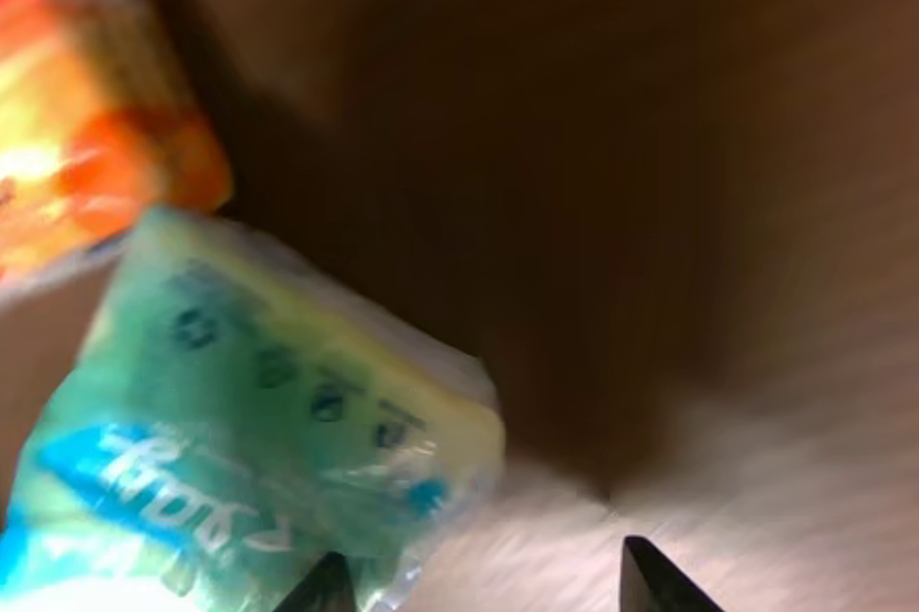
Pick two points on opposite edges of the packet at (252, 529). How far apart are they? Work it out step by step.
Real span ≈ 5.4 cm
Edges: (39, 423), (400, 603)
Span in pixels = √((400 − 39)² + (603 − 423)²) = 403 px
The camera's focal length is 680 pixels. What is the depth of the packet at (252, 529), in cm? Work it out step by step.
Distance = focal length × real span / span in pixels = 680 × 5.4 / 403 = 9.1 cm
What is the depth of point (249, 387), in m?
0.086
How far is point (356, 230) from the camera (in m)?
0.104
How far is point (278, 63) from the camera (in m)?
0.099
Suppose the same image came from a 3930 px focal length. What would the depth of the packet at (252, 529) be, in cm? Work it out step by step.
Distance = focal length × real span / span in pixels = 3930 × 5.4 / 403 = 52.7 cm
